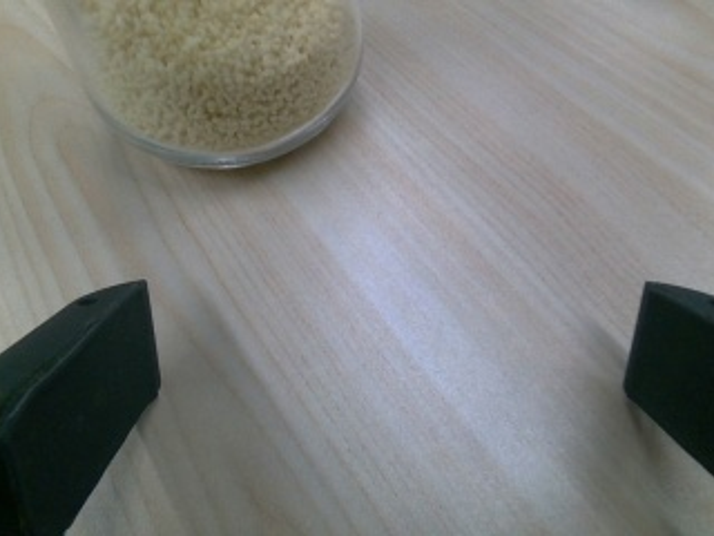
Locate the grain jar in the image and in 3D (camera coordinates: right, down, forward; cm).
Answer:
(219,77), at (-3.7, -5.2, 13.1)

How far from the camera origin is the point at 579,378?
0.13 meters

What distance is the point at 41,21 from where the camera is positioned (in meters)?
0.19

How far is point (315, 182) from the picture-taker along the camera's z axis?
15.6 cm

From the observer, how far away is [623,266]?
14.4 centimetres

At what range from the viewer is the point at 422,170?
0.520 ft

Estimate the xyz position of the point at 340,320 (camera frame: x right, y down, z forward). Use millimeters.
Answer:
(-5, 15, 134)

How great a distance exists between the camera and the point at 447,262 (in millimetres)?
143

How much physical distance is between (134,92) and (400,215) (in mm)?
84

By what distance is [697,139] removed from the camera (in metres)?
0.17

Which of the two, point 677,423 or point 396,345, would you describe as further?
point 396,345

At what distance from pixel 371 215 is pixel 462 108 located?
0.06 metres

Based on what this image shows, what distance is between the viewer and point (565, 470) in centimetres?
11.7

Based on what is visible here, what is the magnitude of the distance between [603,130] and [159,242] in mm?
151

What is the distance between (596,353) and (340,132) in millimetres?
104

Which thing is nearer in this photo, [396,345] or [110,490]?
[110,490]

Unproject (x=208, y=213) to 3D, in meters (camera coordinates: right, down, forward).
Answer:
(-0.046, -0.017, 0.150)
